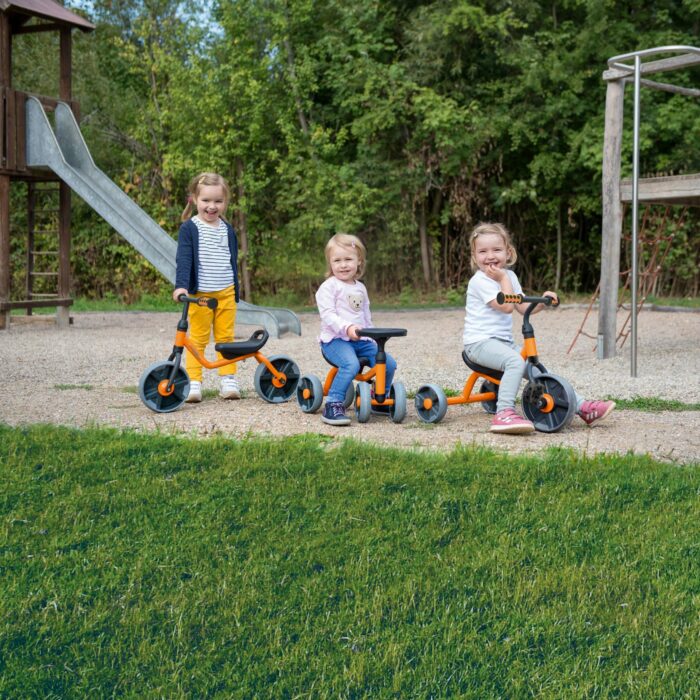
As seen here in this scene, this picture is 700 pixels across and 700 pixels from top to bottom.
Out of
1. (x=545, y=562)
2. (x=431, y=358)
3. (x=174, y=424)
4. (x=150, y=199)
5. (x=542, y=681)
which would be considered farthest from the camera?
(x=150, y=199)

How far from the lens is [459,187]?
18.4 meters

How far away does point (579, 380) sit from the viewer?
26.3 feet

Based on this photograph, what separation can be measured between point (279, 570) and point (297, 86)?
51.5ft

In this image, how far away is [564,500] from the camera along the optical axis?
4.10m

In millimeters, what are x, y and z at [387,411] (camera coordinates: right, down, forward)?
(228, 374, 6129)

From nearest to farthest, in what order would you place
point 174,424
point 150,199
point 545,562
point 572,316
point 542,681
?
point 542,681 → point 545,562 → point 174,424 → point 572,316 → point 150,199

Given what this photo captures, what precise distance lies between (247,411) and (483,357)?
152 cm

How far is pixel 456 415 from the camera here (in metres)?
6.33

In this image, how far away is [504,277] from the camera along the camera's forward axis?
5.93 m

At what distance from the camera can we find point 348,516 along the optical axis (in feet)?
12.8

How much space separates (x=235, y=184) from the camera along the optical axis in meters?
18.5

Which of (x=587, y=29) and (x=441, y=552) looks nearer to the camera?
(x=441, y=552)

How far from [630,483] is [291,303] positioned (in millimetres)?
14717

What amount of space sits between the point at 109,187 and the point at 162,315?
9.80 ft

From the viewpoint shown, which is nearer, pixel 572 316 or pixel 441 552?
pixel 441 552

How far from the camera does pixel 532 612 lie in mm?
3115

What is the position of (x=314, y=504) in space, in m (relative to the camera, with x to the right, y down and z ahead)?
(-0.14, 0.62, 4.04)

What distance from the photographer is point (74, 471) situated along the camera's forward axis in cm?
446

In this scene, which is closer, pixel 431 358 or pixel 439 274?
pixel 431 358

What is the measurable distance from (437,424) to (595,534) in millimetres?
2219

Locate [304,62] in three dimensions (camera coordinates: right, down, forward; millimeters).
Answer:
(-818, -5166, 18109)

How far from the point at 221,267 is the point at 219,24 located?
1240cm
